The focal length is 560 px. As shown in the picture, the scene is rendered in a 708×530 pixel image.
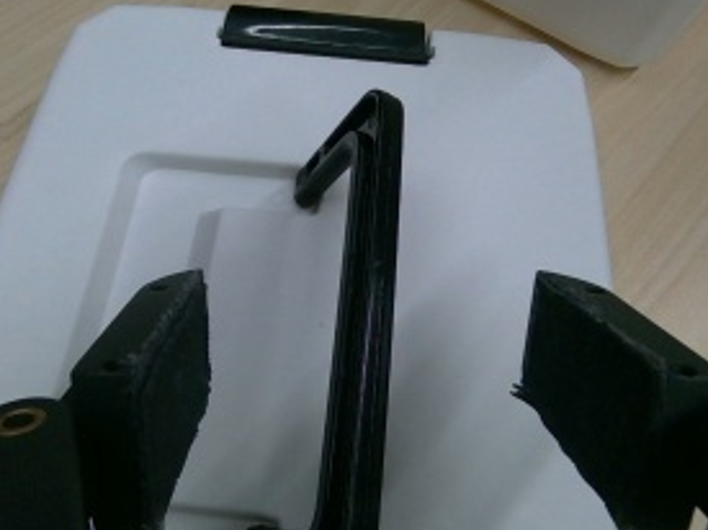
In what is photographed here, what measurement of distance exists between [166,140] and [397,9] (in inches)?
4.74

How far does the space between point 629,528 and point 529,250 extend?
0.315 feet

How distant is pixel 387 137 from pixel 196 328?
0.05 metres

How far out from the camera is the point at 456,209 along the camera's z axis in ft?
0.55

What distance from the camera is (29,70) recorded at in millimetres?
208

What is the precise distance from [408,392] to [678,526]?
0.08 meters

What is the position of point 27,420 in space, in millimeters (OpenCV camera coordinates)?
(-39, 19, 64)

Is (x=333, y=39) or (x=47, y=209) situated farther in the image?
(x=333, y=39)

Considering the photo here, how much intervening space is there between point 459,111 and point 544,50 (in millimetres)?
41

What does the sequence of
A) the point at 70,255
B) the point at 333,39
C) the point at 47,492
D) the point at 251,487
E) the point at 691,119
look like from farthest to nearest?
the point at 691,119 > the point at 333,39 > the point at 70,255 > the point at 251,487 > the point at 47,492

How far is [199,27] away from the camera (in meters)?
0.19

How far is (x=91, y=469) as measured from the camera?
0.219ft

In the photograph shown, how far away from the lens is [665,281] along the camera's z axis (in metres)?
0.19

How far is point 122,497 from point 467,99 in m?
0.16

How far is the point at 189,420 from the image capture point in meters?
0.08

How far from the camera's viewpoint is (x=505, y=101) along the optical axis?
0.18m

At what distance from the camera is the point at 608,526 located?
13.5 cm

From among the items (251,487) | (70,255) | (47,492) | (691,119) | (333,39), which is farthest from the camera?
(691,119)

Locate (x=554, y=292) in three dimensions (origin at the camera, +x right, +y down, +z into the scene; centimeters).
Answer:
(3.3, 0.4, 9.3)

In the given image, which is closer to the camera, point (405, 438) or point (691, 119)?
point (405, 438)

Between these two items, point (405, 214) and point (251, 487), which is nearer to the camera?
point (251, 487)

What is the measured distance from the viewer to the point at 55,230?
154 millimetres

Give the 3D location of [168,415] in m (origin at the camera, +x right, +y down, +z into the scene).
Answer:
(-0.025, 0.021, 0.074)
